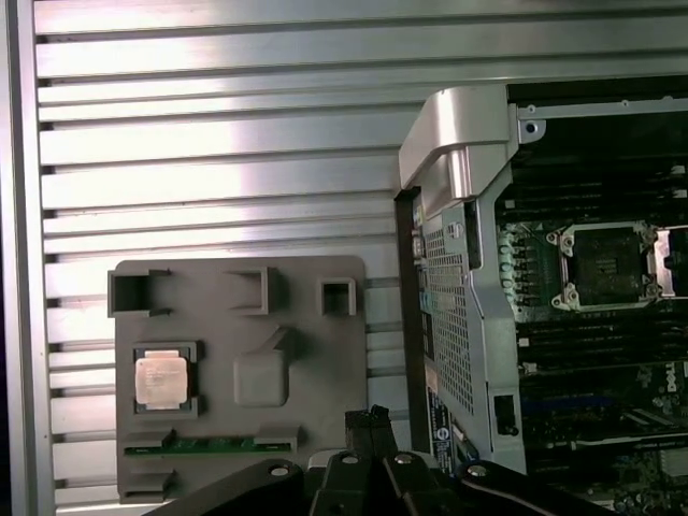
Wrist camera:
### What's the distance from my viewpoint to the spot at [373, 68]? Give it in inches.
about 15.4 in

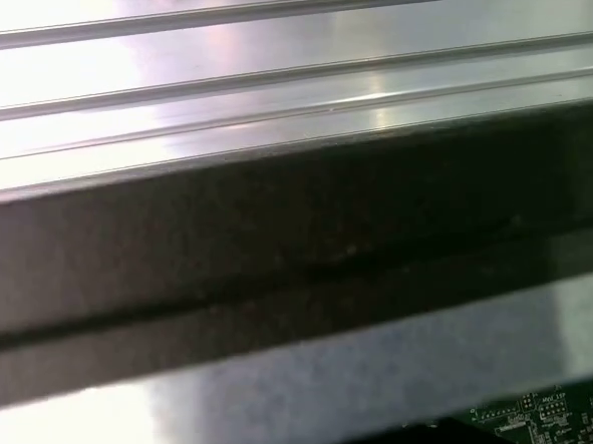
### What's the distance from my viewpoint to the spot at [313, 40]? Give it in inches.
about 8.6 in

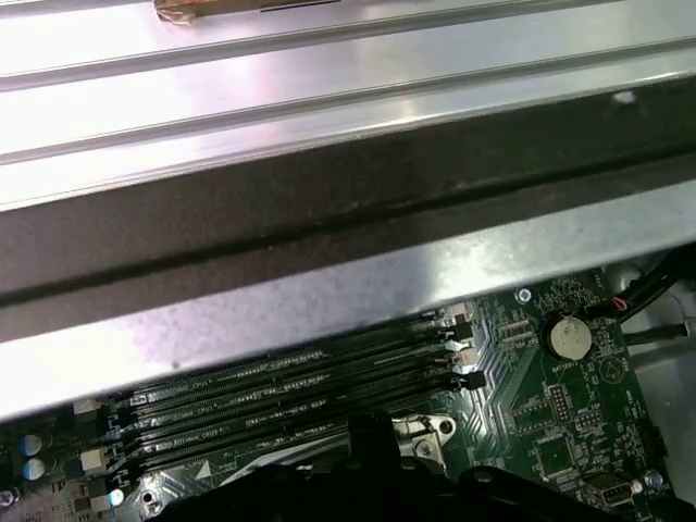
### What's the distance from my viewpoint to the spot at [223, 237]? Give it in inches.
about 1.6 in

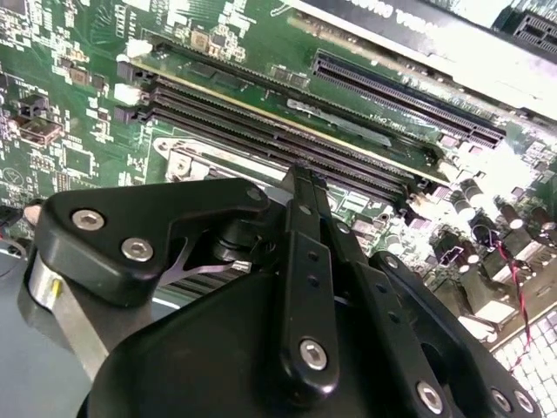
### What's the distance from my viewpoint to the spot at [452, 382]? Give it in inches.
about 3.4 in

